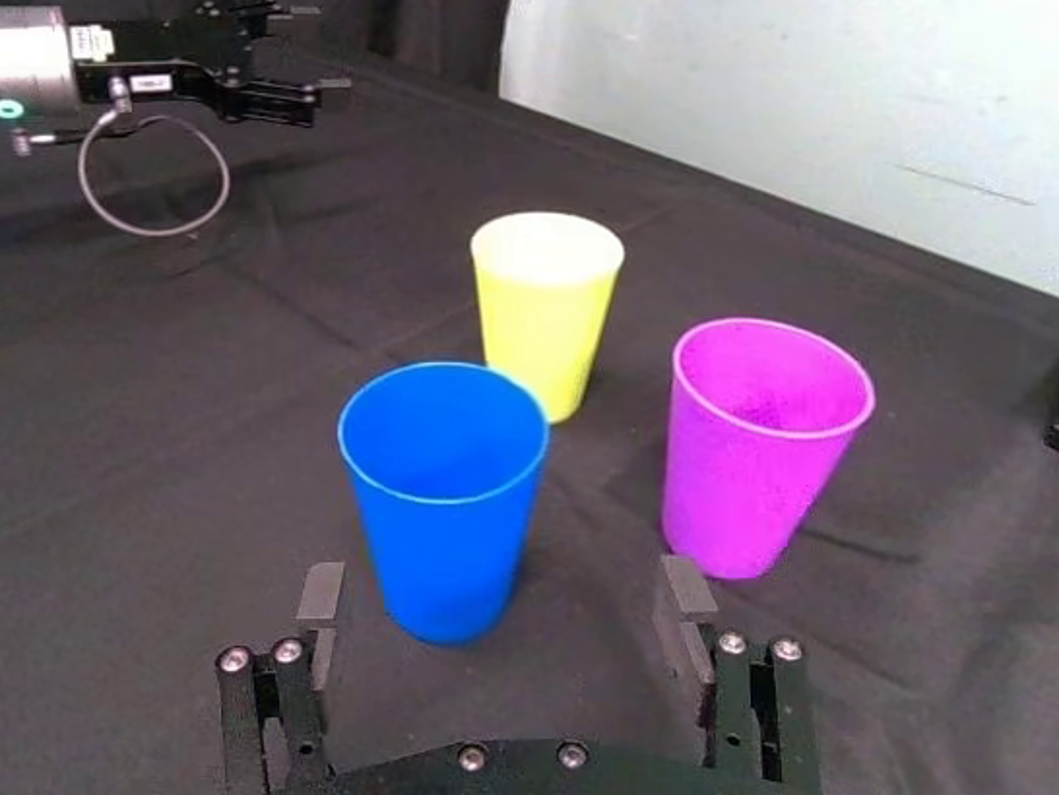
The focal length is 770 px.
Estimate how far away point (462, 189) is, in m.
0.571
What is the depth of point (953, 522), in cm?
30.8
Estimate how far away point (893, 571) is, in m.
0.287
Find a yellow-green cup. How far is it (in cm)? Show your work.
Location: (545, 311)
Edges: (475, 295), (604, 330)
Size in the image = √((604 - 475)² + (330 - 295)²) = 134 px
Physical size ≈ 5.7 cm
Depth = focal length · physical size / size in the image = 770 · 5.7 / 134 = 32.8 cm
